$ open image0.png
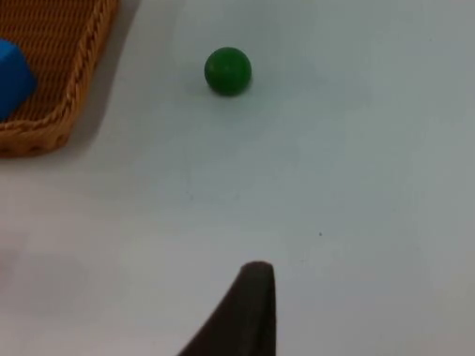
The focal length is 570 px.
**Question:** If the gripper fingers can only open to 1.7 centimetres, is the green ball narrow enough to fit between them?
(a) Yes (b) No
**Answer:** (b)

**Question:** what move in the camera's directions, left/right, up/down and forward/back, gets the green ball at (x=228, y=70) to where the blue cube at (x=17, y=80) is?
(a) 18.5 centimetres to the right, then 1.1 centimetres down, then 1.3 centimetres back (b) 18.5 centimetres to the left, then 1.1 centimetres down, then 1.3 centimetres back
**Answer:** (b)

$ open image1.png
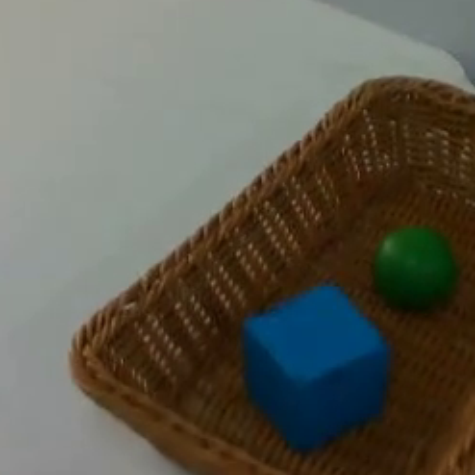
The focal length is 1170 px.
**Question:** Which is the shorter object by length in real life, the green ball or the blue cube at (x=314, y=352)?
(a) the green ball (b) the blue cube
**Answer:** (a)

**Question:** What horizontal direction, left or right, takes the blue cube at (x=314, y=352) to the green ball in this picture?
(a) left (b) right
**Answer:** (b)

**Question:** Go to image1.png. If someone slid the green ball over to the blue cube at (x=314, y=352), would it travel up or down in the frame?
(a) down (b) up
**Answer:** (a)

